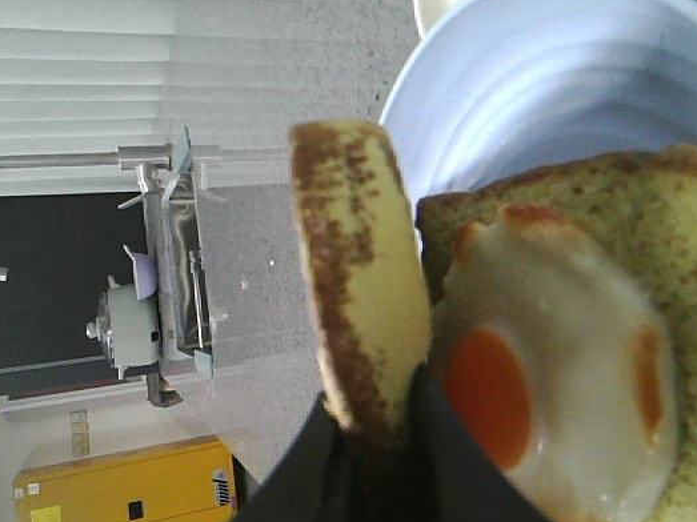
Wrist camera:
The depth of the spot at pixel x=268, y=105 is 51.8cm.
Of the spot at pixel x=575, y=175 and the spot at pixel x=429, y=235, the more distant from the viewpoint is the spot at pixel x=429, y=235.
Ranking the spot at pixel x=648, y=329 and the spot at pixel x=492, y=470 by depth, the farther comes out as the spot at pixel x=648, y=329.
Between the spot at pixel x=51, y=314 and the spot at pixel x=463, y=441, the one that comes first in depth is the spot at pixel x=463, y=441.
